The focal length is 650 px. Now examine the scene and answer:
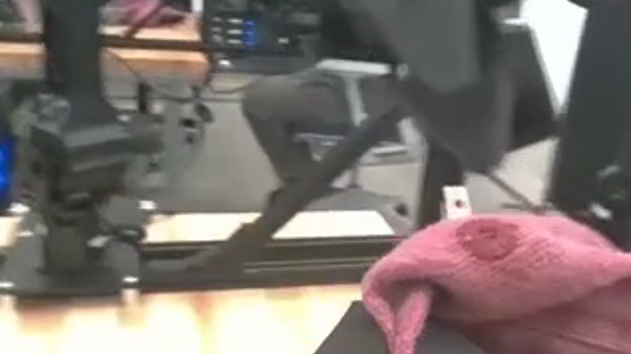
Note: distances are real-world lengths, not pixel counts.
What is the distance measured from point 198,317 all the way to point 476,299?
0.522 metres

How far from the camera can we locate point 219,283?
63.6 cm

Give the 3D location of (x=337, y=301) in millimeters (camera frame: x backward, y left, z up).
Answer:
(-633, -22, -124)

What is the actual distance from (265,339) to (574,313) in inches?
19.01

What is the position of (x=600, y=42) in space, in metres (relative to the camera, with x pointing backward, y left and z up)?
(-2.751, -1.214, 0.569)

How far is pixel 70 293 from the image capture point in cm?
58.8

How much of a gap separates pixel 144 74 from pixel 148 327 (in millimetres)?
1321

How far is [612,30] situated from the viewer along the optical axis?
8.765 ft

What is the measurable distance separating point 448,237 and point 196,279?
1.822 feet

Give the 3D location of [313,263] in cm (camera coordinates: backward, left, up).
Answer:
(-66.4, 0.2, -9.0)

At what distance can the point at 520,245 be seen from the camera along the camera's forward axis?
0.100 metres

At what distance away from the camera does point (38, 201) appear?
22.94 inches

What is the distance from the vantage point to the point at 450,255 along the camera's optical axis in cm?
9.7

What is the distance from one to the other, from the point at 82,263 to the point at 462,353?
576 mm

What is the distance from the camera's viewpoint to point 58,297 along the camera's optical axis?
23.30 inches

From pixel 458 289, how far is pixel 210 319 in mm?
518

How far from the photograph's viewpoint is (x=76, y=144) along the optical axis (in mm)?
554

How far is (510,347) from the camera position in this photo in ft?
0.329
